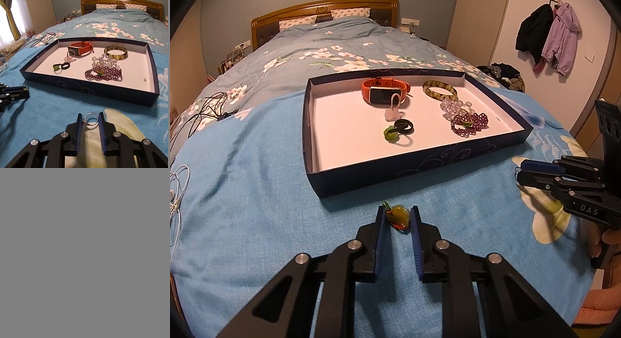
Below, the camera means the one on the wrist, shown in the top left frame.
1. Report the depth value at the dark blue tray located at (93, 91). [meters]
0.152m
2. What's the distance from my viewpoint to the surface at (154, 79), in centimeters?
13.4cm
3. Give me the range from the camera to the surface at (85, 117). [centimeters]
13.5cm
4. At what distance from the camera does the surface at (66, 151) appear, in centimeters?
6.2cm
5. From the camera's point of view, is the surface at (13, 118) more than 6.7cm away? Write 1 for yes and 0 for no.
1
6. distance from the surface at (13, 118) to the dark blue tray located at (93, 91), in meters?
0.168m
